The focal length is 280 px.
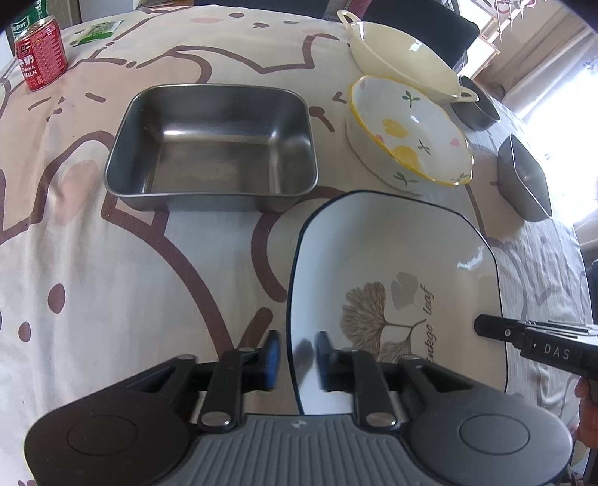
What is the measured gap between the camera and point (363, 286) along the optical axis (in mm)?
204

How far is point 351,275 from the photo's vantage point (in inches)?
7.95

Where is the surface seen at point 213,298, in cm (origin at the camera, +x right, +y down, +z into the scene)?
(-5.5, 1.7, 17.7)

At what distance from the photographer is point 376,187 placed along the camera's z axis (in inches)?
9.49

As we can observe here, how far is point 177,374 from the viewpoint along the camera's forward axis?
78 mm

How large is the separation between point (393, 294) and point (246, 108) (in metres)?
0.191

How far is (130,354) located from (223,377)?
11.5cm

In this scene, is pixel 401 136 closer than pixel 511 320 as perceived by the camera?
No

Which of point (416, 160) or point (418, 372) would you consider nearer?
point (418, 372)

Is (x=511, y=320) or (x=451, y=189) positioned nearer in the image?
(x=511, y=320)

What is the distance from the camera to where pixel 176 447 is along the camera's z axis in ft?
0.156

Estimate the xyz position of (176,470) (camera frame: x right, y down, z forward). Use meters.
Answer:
(-0.024, 0.039, 0.042)

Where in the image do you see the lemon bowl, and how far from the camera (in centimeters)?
[408,135], 27.3 centimeters

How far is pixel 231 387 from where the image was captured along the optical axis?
7.3cm

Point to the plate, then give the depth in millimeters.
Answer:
(392,261), 216 millimeters

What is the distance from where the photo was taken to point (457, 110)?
338 millimetres

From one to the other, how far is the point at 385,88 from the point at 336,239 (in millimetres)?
205

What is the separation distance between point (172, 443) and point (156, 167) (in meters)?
0.205

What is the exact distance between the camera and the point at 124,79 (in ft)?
0.674
